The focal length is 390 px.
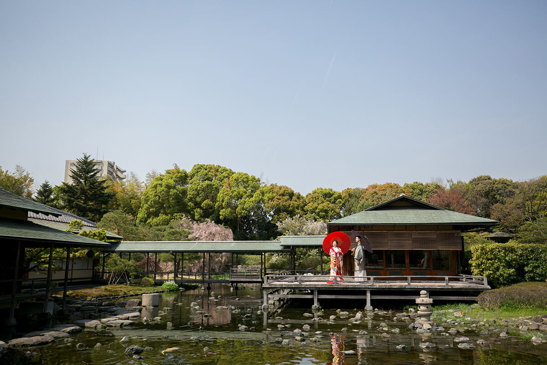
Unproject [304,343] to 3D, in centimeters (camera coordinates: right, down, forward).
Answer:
(123, 631, 1512)

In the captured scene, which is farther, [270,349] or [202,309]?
[202,309]

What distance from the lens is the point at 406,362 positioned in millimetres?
12352

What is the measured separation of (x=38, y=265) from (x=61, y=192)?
119ft

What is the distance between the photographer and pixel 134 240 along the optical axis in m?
43.4

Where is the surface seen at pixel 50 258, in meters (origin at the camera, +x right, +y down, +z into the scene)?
(-11.26, 3.82, 19.48)

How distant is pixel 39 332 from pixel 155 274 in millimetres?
20118

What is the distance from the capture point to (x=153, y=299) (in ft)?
79.4

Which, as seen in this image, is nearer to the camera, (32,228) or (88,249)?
(32,228)

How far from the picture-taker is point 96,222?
53.1 metres

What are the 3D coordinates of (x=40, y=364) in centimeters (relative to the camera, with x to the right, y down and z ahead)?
(-743, 579, 1228)

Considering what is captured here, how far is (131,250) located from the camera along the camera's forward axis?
34.2 m

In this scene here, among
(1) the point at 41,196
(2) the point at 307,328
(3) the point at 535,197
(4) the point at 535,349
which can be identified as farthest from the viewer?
(1) the point at 41,196

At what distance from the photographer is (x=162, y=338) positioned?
16078 mm

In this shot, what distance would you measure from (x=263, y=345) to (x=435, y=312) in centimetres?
997

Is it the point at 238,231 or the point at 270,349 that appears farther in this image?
the point at 238,231

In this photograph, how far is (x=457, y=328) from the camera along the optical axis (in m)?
16.8

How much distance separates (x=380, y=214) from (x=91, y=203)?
4389 centimetres

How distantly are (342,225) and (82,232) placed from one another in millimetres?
18542

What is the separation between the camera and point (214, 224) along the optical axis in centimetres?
5253

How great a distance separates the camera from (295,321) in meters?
19.6

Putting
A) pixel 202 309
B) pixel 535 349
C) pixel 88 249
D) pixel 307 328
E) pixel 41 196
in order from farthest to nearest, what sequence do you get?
pixel 41 196 > pixel 88 249 > pixel 202 309 > pixel 307 328 > pixel 535 349

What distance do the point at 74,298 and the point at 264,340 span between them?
16.6m
